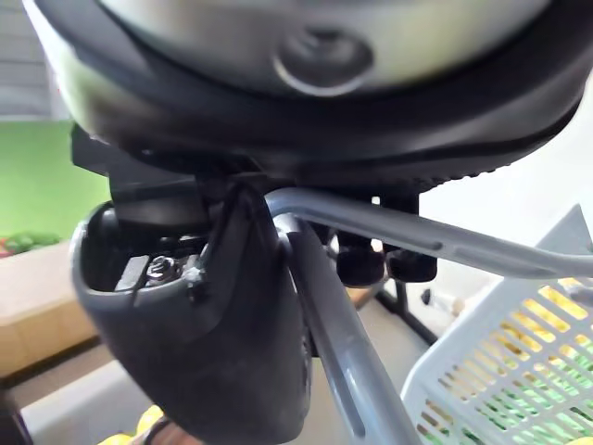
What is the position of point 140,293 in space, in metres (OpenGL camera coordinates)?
(-0.029, -0.012, -0.051)

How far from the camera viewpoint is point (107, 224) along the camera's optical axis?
0.201 feet

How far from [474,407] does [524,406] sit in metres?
0.042

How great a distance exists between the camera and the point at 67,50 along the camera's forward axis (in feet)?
0.135

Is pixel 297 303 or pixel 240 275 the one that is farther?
pixel 297 303

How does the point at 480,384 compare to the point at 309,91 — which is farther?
the point at 480,384

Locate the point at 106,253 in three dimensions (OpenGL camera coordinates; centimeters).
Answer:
(-4.3, -0.6, -6.1)

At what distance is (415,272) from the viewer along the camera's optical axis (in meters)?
0.117

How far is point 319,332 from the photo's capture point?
0.077 meters

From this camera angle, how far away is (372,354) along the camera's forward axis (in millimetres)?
75

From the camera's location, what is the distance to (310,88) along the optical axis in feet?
0.169

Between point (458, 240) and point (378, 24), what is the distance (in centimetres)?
6.6

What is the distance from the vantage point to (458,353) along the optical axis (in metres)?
0.239

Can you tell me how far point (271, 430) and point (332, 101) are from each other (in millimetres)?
91

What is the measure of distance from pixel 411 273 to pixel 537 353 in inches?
8.31

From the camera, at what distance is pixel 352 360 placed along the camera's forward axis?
7.3 centimetres

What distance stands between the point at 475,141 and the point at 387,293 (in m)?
0.999

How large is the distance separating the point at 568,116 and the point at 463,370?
246 mm

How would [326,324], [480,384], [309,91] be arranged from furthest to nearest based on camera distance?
[480,384] → [326,324] → [309,91]

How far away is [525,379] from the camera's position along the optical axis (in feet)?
0.799

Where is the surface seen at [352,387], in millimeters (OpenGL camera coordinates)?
(13, -41, -71)

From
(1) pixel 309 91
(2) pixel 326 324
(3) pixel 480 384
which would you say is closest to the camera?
(1) pixel 309 91
